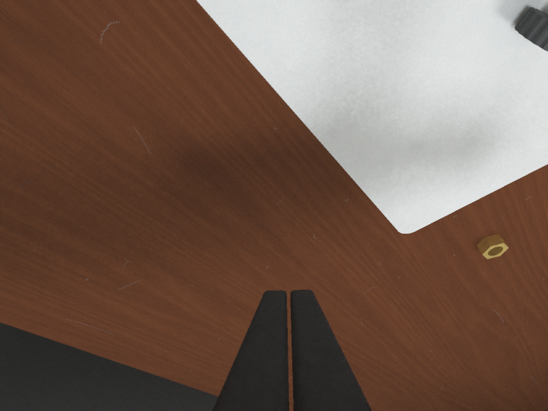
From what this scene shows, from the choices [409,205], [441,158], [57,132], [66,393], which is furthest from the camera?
[66,393]

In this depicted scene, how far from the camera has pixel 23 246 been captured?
0.234 m

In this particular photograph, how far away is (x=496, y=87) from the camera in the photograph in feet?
0.653

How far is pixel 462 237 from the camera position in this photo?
28.8 centimetres

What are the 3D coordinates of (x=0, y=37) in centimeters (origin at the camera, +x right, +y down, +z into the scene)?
(-10.0, -6.2, 15.3)

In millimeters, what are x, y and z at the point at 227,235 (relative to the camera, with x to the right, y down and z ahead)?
(-28, 18, 252)

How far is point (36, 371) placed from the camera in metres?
1.930

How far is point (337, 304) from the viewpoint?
1.093ft

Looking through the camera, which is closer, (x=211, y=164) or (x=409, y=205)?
(x=211, y=164)

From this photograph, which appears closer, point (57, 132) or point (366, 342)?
point (57, 132)

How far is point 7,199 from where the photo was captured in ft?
0.682

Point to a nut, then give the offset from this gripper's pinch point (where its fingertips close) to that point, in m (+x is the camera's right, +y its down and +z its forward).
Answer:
[492, 246], offset (0.146, 0.000, 0.159)

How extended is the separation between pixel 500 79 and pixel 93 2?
0.178 metres

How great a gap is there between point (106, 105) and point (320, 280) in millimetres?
190

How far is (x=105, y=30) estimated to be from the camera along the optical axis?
156mm

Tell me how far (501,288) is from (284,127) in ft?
0.868

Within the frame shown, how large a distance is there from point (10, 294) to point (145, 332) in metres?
0.100

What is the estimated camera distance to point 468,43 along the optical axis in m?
0.180
